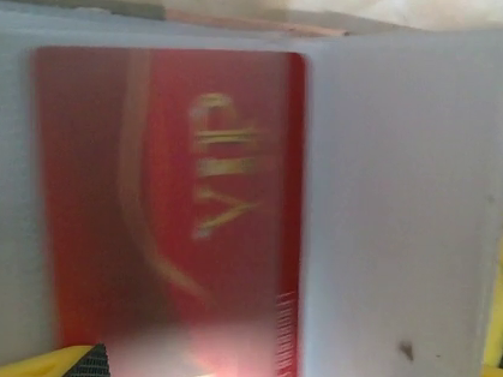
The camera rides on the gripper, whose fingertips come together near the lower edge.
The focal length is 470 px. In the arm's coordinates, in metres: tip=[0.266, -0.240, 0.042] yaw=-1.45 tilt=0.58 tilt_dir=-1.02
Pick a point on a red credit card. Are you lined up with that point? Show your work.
Red credit card: at (171, 148)
Going straight down, the gripper lands at: (212, 329)
Gap right in the image: about -0.008 m
Gap up in the image: about 0.042 m
Image right, in the arm's axes = (cos(yaw), sin(yaw)) = (cos(-1.45), sin(-1.45)) = (0.121, -0.993)
Image up, in the arm's axes = (-sin(yaw), cos(yaw)) = (0.993, 0.121)
Move = gap right * image right + gap up * image up = -0.008 * (0.121, -0.993) + 0.042 * (0.993, 0.121) = (0.041, 0.013) m
New position = tip + move = (0.266, -0.240) + (0.041, 0.013) = (0.307, -0.227) m
Distance to move = sqrt(0.041^2 + 0.013^2) = 0.043 m
Lined up (within 0.02 m)? 0.043 >= 0.02, so no
